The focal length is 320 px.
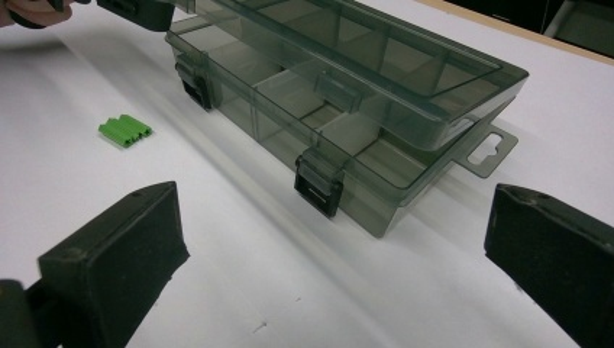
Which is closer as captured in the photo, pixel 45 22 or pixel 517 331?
pixel 517 331

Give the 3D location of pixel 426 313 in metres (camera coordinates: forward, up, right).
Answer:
(0.135, -0.061, 0.052)

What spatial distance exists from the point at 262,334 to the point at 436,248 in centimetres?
9.2

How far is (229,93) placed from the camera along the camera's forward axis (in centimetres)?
19.1

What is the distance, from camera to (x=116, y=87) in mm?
233

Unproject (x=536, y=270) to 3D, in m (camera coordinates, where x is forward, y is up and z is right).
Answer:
(0.076, -0.024, 0.056)

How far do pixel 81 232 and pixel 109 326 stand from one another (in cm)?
1.9

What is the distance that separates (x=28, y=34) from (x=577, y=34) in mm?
1731

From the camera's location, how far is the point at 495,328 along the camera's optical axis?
13.3 cm

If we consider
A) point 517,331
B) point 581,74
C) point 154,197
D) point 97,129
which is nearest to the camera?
point 154,197

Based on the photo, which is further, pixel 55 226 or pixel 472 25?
pixel 472 25

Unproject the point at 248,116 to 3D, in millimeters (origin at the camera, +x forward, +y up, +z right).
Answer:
(189, 34, -35)

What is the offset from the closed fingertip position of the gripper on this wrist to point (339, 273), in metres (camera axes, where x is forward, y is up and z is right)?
(0.033, -0.040, 0.007)

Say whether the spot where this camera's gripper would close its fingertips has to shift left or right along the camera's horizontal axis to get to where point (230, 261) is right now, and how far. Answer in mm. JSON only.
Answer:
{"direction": "left", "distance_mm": 44}

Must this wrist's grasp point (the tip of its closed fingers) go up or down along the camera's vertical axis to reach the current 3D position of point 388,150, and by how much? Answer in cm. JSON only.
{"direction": "up", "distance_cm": 2.1}

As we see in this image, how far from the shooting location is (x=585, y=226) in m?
0.07

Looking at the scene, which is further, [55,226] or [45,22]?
[45,22]

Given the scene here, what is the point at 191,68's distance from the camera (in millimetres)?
196

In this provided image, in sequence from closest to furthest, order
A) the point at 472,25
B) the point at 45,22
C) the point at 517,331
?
the point at 517,331
the point at 45,22
the point at 472,25

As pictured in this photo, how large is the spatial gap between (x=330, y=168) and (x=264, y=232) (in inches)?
1.87

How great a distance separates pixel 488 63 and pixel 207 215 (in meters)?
0.19

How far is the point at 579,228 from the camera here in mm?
66

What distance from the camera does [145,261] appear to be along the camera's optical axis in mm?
71

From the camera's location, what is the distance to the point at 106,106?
8.53 inches

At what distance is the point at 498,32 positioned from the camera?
1.107 feet

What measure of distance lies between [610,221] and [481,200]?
7.0 cm

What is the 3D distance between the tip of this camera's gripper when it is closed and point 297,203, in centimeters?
6.0
